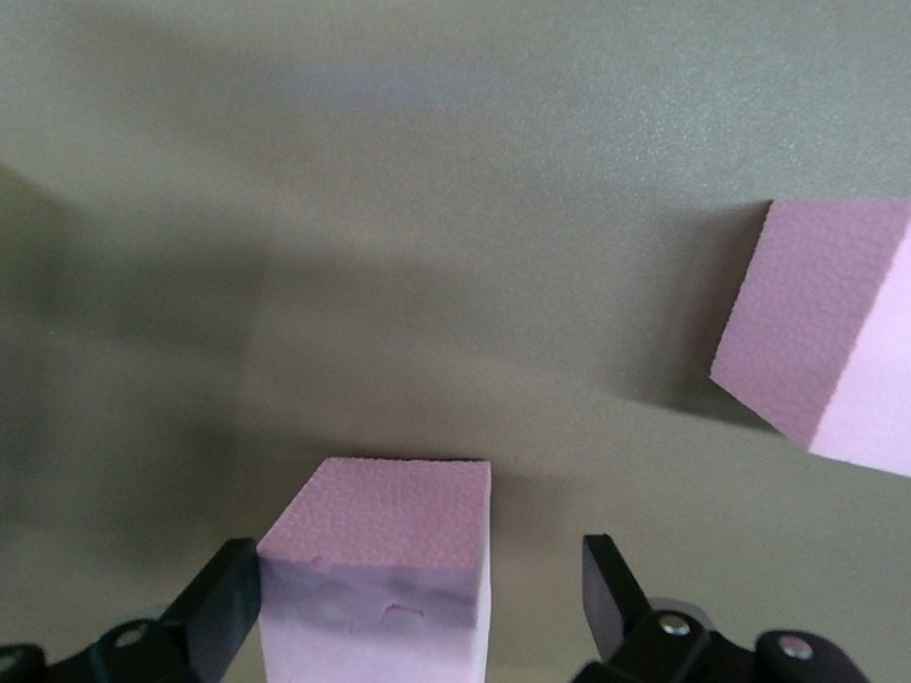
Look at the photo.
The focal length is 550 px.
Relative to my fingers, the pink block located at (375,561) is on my left.
